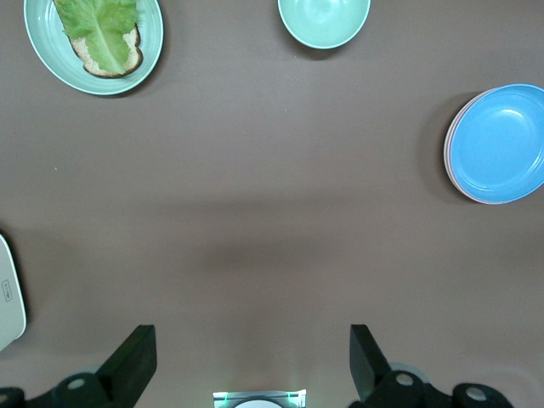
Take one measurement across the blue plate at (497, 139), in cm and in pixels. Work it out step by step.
Physical size ≈ 19.7 cm
Opposite edges: (496, 88), (496, 203)
Apparent size = 203 − 88 = 115 px
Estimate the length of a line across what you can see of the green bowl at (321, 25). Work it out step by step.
Physical size ≈ 11.4 cm
Opposite edges: (285, 24), (363, 24)
Apparent size = 363 − 285 = 78 px
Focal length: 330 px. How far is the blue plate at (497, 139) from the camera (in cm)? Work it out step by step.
Depth = focal length × physical size ÷ apparent size = 330 × 19.7 ÷ 115 = 56.5 cm
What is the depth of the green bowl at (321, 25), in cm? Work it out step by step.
Depth = focal length × physical size ÷ apparent size = 330 × 11.4 ÷ 78 = 48.2 cm
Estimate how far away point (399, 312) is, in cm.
65.6
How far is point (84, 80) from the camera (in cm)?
51.8
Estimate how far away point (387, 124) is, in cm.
56.6
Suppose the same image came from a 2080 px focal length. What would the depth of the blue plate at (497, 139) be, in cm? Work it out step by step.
Depth = focal length × physical size ÷ apparent size = 2080 × 19.7 ÷ 115 = 356.3 cm
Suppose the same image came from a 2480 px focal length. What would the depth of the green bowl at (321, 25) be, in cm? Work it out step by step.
Depth = focal length × physical size ÷ apparent size = 2480 × 11.4 ÷ 78 = 362.5 cm
